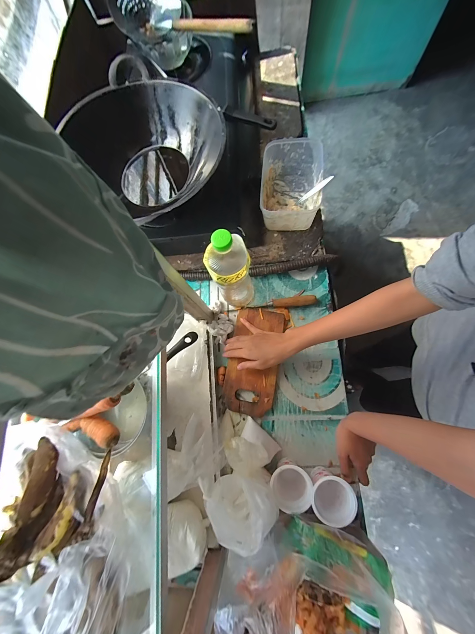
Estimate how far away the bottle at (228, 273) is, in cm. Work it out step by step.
Opposite edges: (213, 232), (249, 304)
Real size ≈ 15.7 cm
Size in the image = √((249 - 213)² + (304 - 232)²) = 80 px
Focal length ≈ 220 px
Distance = focal length × real size / size in the image = 220 × 15.7 / 80 = 43.2 cm
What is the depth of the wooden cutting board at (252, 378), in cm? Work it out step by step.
Opposite edges: (262, 308), (245, 414)
Real size ≈ 24.4 cm
Size in the image = √((262 - 245)² + (414 - 308)²) = 107 px
Distance = focal length × real size / size in the image = 220 × 24.4 / 107 = 50.2 cm
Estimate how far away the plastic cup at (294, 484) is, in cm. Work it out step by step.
Opposite edges: (290, 461), (290, 514)
Real size ≈ 9.9 cm
Size in the image = 514 - 461 = 53 px
Distance = focal length × real size / size in the image = 220 × 9.9 / 53 = 41.1 cm
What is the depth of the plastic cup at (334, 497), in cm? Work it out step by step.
Opposite edges: (326, 469), (326, 525)
Real size ≈ 10.1 cm
Size in the image = 525 - 469 = 56 px
Distance = focal length × real size / size in the image = 220 × 10.1 / 56 = 39.7 cm
